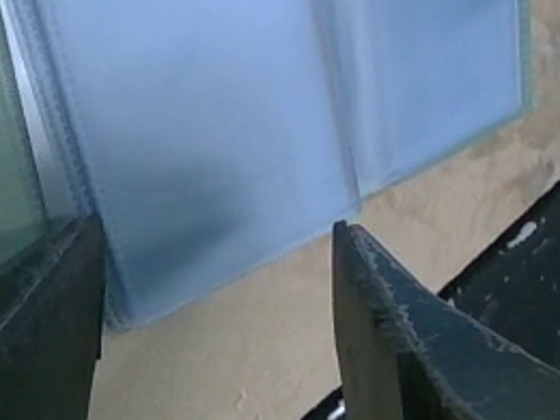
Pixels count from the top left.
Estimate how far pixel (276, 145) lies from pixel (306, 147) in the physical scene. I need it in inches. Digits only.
0.3
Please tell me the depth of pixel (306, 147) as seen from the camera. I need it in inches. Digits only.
6.9
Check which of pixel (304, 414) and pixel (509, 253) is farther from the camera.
pixel (509, 253)
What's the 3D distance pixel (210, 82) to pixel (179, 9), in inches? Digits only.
0.6
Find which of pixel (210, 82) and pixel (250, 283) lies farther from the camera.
pixel (250, 283)
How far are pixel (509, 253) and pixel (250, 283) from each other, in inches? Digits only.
3.7
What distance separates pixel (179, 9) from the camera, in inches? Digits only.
5.8
